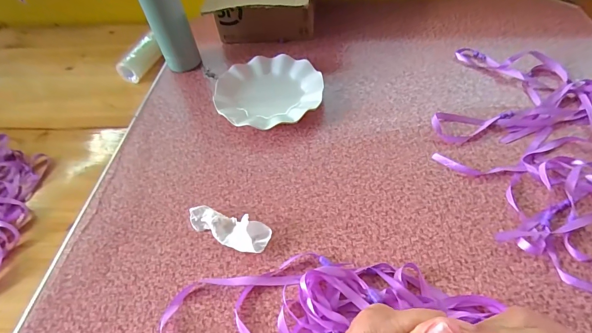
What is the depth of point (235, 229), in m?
0.41
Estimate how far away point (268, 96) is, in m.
0.56
